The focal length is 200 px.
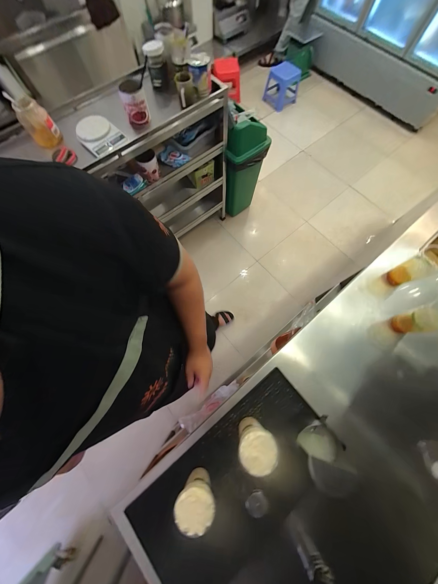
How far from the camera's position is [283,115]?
6.744 feet

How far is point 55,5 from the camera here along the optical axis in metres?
1.46

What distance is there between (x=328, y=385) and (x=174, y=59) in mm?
1633

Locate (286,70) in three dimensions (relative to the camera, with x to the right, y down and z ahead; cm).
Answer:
(64.1, -210.8, 191.5)

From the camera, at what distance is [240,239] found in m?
1.69

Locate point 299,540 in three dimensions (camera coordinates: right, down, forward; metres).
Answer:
(0.217, 0.673, 0.545)

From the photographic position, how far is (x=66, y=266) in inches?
6.90

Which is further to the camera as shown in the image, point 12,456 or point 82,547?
point 82,547

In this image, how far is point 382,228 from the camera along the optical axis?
1630mm

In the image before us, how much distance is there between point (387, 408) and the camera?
0.79 meters

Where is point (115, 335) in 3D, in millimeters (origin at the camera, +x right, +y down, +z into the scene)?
(-116, 49, 225)

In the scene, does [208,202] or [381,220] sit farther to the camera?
[381,220]

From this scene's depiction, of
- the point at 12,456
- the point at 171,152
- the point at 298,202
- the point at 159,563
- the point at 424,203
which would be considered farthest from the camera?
the point at 298,202

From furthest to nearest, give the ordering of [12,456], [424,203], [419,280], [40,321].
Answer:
[424,203] → [419,280] → [12,456] → [40,321]

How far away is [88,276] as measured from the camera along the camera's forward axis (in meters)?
0.19

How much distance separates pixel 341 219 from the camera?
179.5 cm

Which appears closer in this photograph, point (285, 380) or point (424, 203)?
point (285, 380)

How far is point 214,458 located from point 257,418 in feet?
0.56

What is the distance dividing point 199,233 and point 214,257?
0.24 metres

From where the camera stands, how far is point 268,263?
5.438 ft

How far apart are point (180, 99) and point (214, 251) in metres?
0.95

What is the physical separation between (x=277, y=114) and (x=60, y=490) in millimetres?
3553

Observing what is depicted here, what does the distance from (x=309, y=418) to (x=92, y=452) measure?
1.44 m
